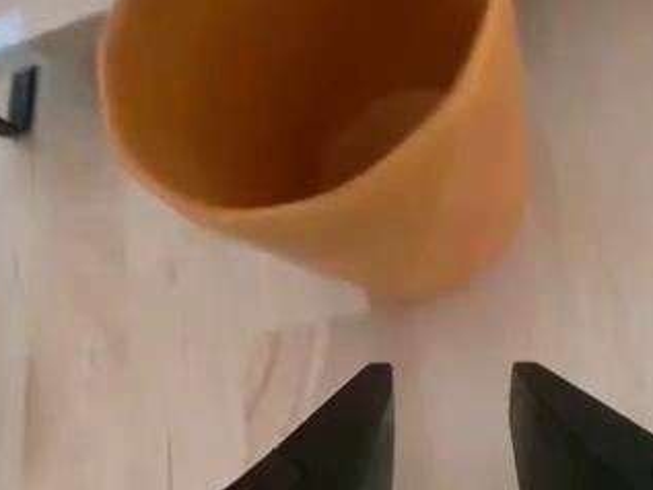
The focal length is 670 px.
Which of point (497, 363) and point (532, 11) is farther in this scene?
point (532, 11)

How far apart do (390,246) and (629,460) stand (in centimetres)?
7.8

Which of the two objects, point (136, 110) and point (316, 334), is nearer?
point (136, 110)

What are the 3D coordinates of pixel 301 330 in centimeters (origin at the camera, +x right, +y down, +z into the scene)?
(-0.7, 2.8, 21.8)

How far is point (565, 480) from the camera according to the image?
0.261ft

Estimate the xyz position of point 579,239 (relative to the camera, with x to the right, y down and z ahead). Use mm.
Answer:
(75, -2, 190)

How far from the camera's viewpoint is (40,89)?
30.5cm

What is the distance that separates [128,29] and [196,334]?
0.118m

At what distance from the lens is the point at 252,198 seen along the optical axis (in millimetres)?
171

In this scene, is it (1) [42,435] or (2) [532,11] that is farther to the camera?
(1) [42,435]

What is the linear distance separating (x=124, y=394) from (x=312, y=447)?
18.0 centimetres

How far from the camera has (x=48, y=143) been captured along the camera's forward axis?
0.962 feet

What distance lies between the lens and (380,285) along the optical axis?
0.177m

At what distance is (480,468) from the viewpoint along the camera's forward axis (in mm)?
181

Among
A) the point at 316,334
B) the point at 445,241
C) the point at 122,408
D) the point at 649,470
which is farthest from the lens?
the point at 122,408

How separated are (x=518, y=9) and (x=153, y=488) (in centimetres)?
20.0

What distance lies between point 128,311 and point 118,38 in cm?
13.0

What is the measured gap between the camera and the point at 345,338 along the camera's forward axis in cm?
21.1

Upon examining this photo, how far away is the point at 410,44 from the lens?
0.184m

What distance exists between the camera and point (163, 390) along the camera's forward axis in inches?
9.13

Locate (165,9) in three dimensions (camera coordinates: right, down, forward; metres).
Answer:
(-0.034, -0.050, 0.149)

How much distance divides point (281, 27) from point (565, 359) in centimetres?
11.7

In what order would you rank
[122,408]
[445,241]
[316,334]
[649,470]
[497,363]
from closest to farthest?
[649,470] → [445,241] → [497,363] → [316,334] → [122,408]
